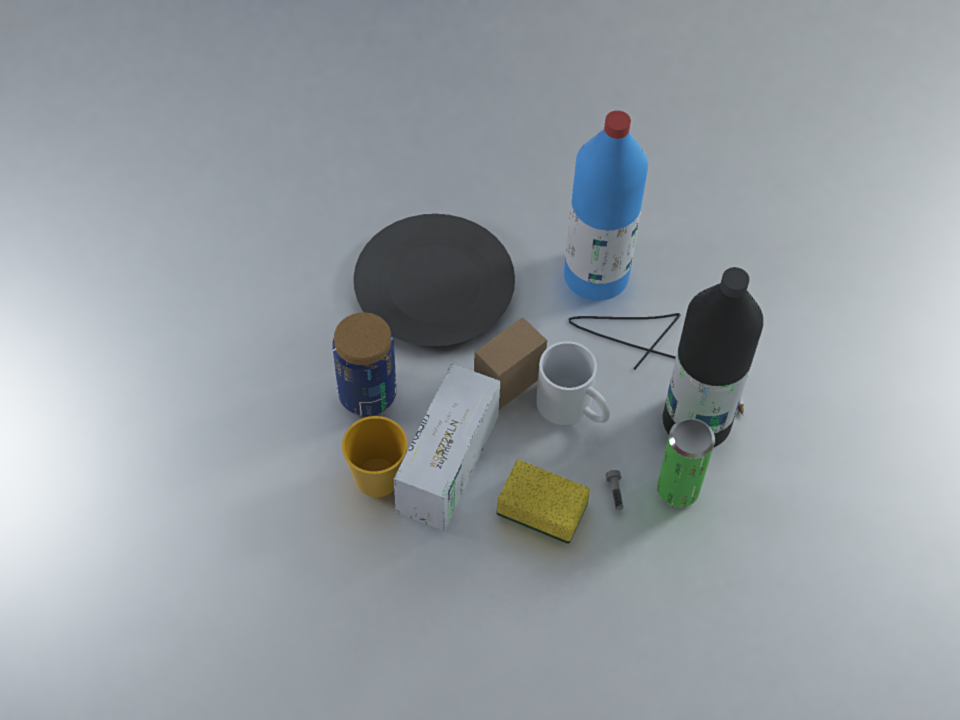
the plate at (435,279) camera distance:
2.06 meters
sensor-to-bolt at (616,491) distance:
1.89 meters
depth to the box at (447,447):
1.83 meters
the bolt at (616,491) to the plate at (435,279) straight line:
0.39 meters
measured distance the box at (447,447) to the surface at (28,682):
0.55 meters
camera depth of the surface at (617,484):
1.89 meters
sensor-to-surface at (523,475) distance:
1.87 meters
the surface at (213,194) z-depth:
2.13 meters
